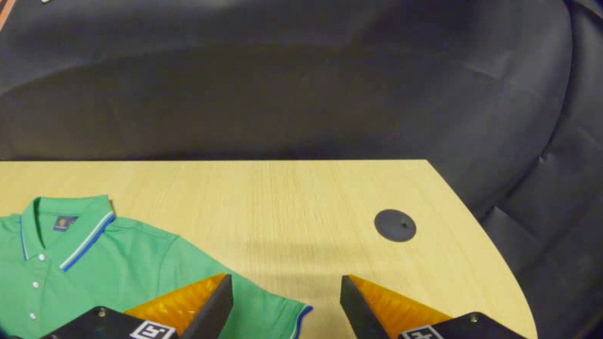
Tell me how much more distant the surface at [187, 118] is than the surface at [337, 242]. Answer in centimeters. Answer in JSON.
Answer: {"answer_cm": 5.9}
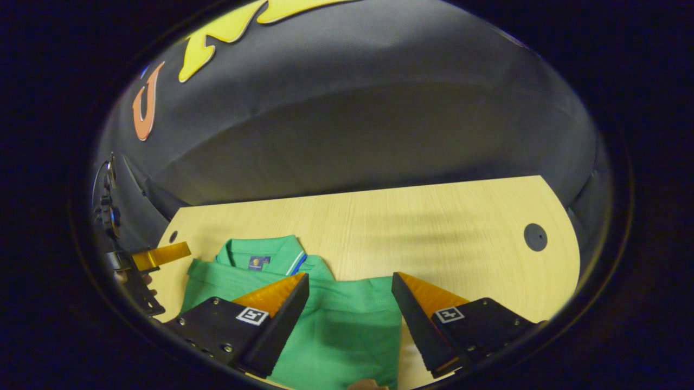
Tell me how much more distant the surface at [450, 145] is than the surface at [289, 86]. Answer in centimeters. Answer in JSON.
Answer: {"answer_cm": 5.5}
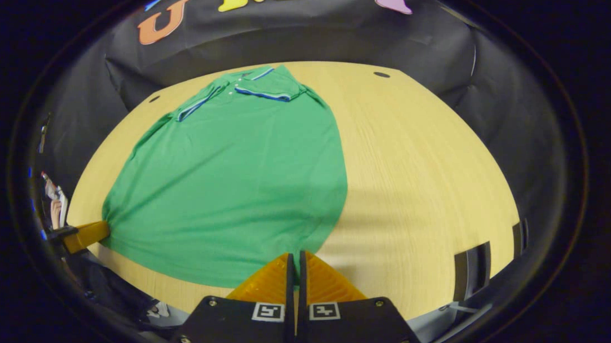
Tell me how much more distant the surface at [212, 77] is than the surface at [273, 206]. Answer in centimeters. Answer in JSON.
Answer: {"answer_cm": 34.0}
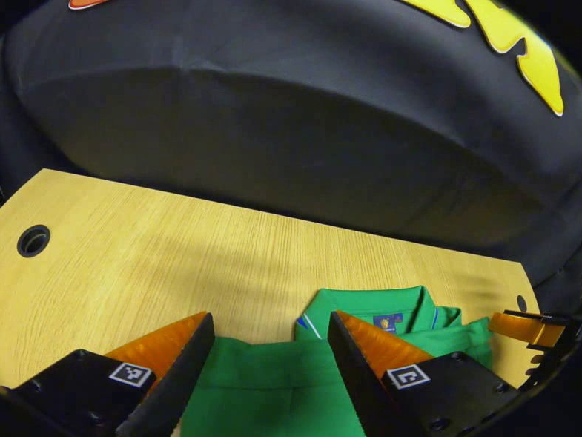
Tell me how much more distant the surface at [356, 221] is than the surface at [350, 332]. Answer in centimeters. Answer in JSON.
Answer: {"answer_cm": 18.8}
